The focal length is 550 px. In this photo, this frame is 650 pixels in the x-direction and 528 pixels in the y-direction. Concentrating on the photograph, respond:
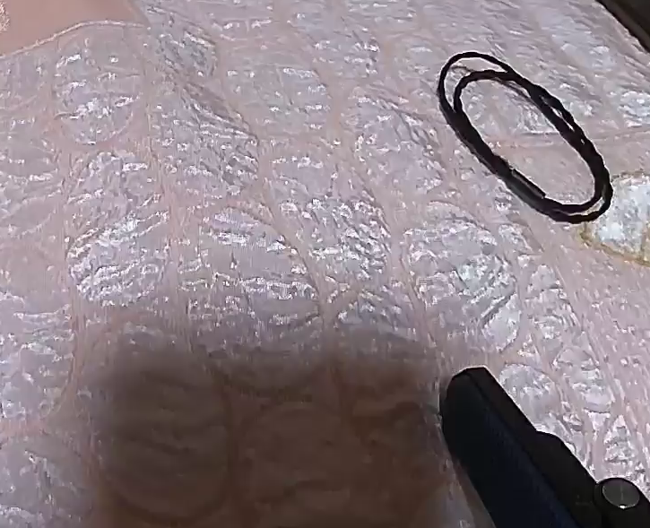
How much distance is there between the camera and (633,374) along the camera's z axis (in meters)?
0.130

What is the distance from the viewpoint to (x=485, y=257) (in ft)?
0.458

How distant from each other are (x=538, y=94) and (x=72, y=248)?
0.157m

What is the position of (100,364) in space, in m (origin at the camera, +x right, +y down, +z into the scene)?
(-0.046, 0.022, 0.108)

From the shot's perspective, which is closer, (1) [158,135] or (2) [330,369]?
(2) [330,369]

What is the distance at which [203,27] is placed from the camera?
0.556ft

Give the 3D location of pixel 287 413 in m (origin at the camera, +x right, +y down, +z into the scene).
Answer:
(-0.007, 0.031, 0.111)

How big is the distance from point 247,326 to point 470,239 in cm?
6.3

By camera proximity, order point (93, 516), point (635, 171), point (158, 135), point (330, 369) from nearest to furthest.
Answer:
1. point (93, 516)
2. point (330, 369)
3. point (158, 135)
4. point (635, 171)

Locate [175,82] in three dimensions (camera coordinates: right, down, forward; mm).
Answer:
(-43, -54, 153)

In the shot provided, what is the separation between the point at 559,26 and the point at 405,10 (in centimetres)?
7.5

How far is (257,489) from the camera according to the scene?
0.102m

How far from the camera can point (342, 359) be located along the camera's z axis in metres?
0.119

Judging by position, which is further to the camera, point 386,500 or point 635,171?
point 635,171

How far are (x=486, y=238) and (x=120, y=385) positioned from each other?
0.097 meters

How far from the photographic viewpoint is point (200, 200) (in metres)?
0.133

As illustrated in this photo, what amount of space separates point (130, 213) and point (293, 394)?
2.31 inches

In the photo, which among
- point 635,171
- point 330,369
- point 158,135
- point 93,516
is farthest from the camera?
point 635,171

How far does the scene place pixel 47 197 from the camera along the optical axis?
0.414ft

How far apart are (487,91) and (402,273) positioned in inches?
3.21

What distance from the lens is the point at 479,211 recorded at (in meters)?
0.147

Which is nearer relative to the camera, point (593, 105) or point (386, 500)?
point (386, 500)

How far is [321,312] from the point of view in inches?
4.87
